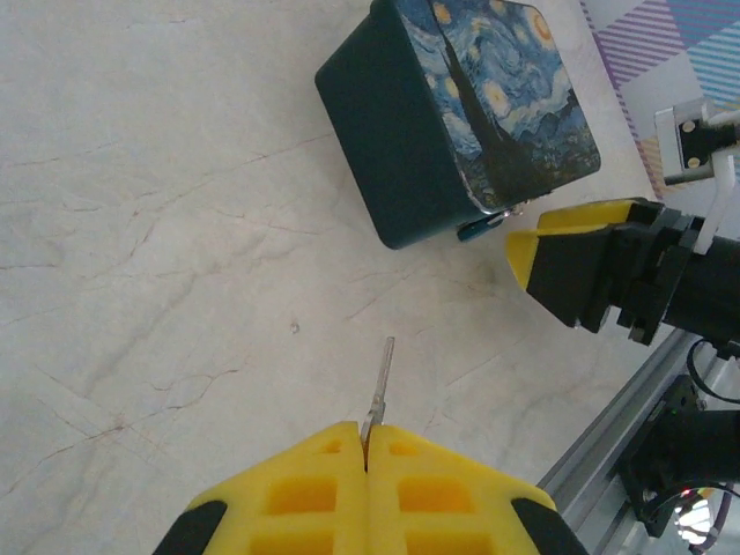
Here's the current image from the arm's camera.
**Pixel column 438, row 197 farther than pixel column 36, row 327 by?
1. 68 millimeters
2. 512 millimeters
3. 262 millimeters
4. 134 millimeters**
1. 68 millimeters

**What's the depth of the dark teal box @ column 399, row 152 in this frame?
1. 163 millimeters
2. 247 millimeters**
2. 247 millimeters

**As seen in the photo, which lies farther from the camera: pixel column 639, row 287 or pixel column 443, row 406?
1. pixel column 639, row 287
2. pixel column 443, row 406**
2. pixel column 443, row 406

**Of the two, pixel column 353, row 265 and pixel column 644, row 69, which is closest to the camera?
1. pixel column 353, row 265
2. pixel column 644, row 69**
1. pixel column 353, row 265

